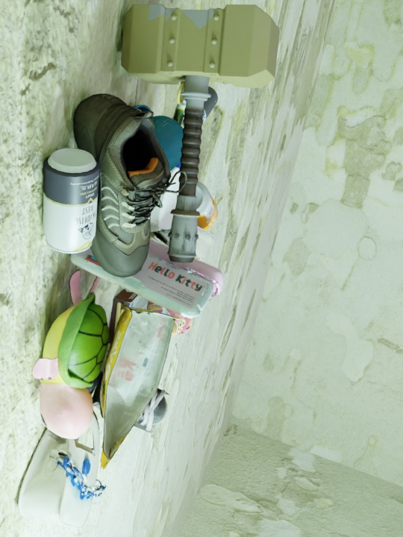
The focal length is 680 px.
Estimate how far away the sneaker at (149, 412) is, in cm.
114.4
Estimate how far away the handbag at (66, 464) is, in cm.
112.2
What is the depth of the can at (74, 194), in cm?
82.2
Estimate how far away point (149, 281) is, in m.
0.938
